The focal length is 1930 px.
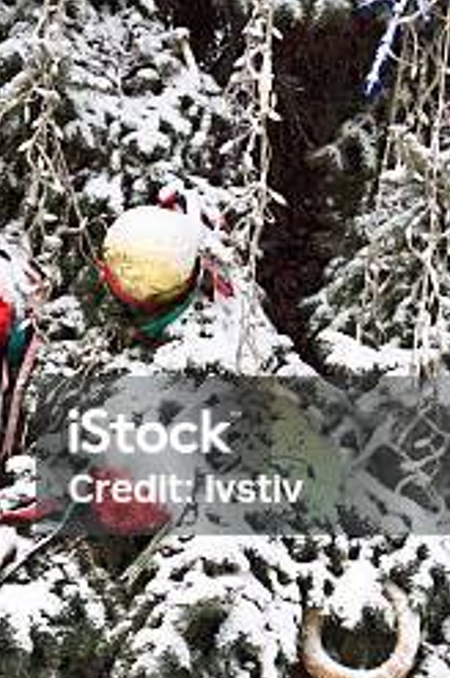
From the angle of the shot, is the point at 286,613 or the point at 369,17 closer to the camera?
the point at 286,613

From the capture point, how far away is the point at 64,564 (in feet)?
7.01

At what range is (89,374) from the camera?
7.23ft

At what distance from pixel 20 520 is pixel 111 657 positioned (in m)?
0.18

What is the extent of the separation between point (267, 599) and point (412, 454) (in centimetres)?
26

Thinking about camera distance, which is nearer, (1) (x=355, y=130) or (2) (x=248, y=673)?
(2) (x=248, y=673)

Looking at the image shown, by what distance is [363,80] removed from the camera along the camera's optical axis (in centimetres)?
255

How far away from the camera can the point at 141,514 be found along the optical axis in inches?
83.4

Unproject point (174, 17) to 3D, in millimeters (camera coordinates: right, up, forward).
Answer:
(-72, 454, 2713)

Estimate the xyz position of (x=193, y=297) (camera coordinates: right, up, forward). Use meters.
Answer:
(-0.04, 0.05, 2.17)

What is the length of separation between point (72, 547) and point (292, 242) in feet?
2.17

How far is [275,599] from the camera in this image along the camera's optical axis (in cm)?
211

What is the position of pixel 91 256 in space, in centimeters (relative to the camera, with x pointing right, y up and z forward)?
(-16, 10, 228)

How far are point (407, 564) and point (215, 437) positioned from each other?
254 mm

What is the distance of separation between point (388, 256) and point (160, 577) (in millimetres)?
481

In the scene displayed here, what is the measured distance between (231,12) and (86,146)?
32cm

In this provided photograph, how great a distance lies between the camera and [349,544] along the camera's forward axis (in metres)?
2.17

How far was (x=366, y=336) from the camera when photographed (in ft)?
7.42

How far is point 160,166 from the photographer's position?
91.1 inches

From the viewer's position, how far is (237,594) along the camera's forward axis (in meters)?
2.05
